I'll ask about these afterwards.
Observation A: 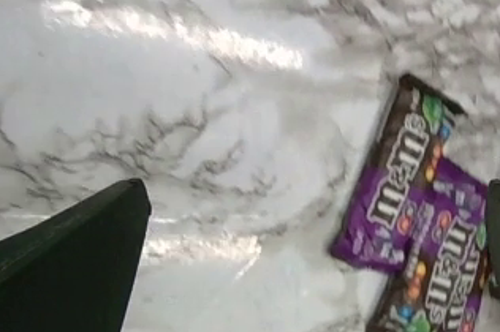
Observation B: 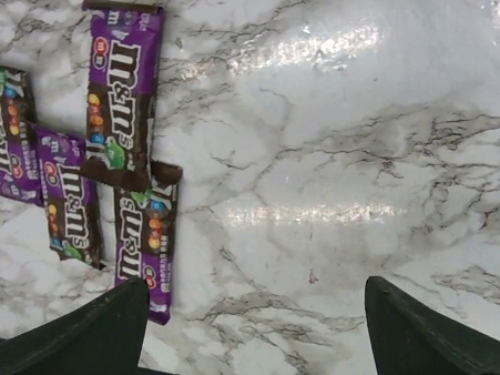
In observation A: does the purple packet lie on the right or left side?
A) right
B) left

A

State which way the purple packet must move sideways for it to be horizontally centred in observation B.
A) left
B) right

B

